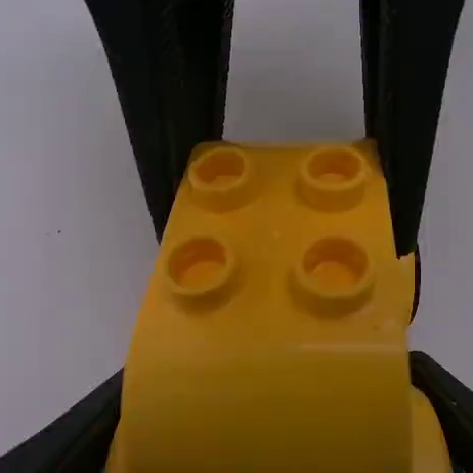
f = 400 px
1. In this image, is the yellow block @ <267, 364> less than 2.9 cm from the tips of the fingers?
Nope.
